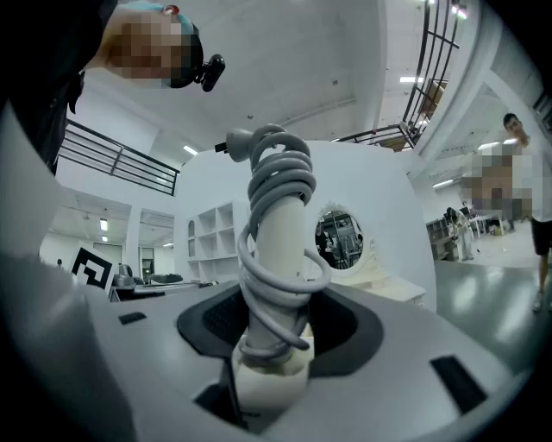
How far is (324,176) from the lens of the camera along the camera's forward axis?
1.32 meters

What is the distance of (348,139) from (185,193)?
13.384ft

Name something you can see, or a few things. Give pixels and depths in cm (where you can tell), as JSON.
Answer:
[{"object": "handle", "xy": [278, 227], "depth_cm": 9.4}, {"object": "oval mirror", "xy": [338, 237]}]

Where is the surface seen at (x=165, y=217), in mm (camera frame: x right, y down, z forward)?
(-2794, -13, 2520)

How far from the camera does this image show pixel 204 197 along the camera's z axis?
2.12 metres

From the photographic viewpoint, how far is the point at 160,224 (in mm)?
2693

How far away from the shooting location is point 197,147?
174.31 inches

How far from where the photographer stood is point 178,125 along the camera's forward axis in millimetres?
3324

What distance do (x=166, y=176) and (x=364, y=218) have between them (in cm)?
460.3

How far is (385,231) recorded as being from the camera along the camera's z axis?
3.239 ft

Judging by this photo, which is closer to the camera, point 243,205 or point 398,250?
point 398,250

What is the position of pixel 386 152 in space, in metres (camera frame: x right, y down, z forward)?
(1.179, -0.726, 1.109)

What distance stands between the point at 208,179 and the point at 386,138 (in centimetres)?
433.2

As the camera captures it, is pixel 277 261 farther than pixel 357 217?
No

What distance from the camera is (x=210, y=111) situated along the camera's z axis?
11.036 feet

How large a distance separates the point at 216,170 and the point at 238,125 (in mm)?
3317

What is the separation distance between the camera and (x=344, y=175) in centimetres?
124.6
